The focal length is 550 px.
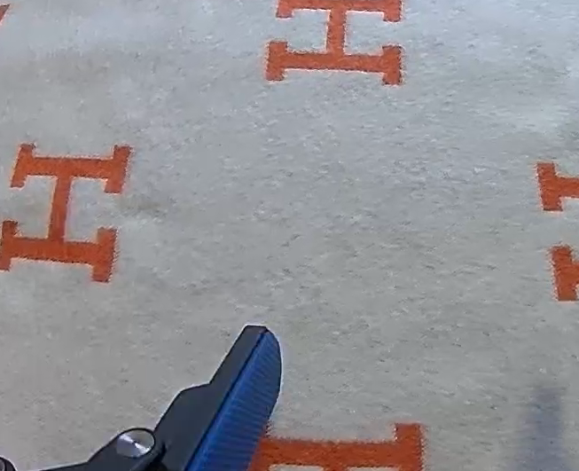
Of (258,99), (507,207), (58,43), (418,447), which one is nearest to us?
(418,447)

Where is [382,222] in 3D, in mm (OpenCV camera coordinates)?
(26, -4, 153)

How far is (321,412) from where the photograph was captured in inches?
5.34

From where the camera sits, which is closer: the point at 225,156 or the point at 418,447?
the point at 418,447

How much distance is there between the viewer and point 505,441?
0.416ft

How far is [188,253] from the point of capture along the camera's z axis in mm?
156

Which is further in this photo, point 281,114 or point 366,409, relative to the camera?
point 281,114

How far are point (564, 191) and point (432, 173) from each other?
4.2 centimetres

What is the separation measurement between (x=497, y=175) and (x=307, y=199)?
58 mm

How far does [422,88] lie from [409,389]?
0.095m

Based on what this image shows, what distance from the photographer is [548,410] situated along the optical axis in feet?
0.419

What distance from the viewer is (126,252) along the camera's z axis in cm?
15.8

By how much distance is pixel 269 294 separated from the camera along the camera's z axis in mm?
149

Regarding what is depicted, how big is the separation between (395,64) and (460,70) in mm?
22

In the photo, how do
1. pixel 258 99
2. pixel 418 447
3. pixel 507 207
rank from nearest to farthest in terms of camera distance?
pixel 418 447
pixel 507 207
pixel 258 99

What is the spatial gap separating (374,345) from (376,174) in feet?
0.165

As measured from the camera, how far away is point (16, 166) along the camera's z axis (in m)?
0.174

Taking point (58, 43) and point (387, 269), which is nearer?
point (387, 269)

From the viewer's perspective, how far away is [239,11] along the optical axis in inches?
7.41

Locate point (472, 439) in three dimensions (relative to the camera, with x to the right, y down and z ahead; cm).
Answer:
(4.5, 5.3, 12.8)

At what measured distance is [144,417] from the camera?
14.0 cm

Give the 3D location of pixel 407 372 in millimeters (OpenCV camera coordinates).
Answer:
(30, 36, 137)

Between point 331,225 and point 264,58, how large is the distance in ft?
0.213
